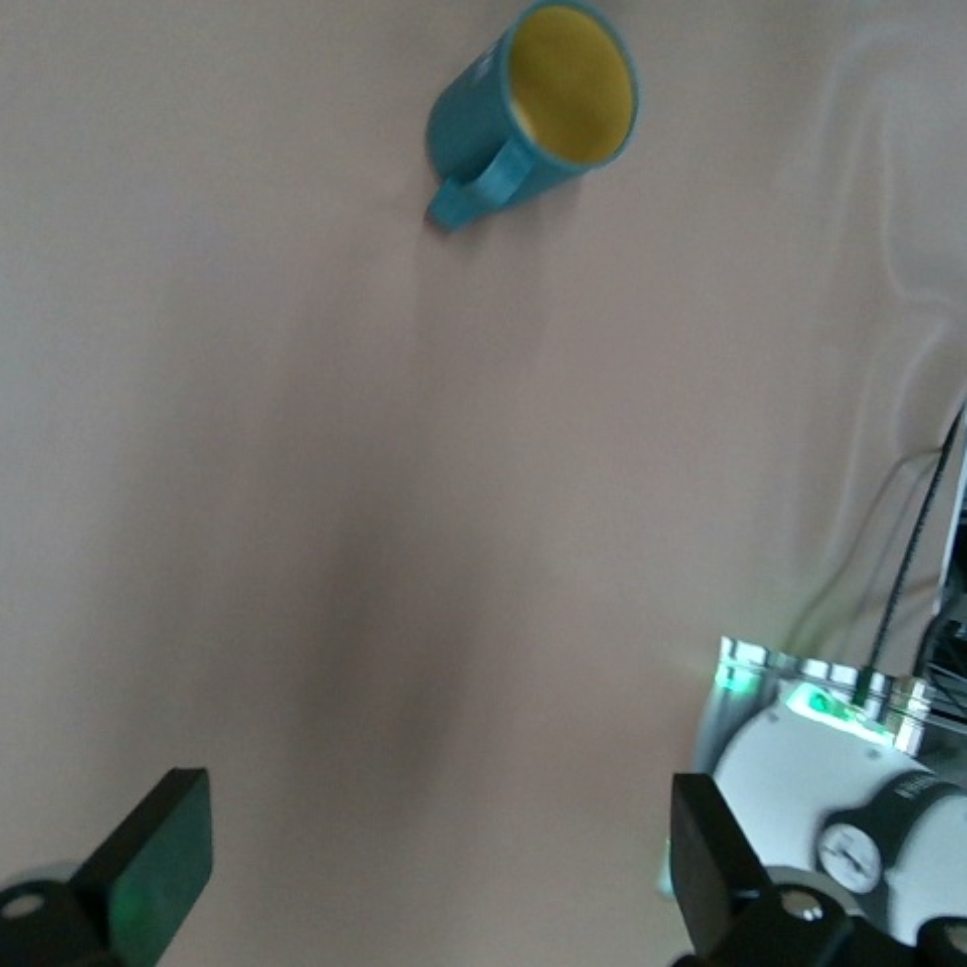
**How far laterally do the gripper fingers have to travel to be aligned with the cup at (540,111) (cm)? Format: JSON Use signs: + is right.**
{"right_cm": 3.6}

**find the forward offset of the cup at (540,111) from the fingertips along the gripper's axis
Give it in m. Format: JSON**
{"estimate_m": 0.277}

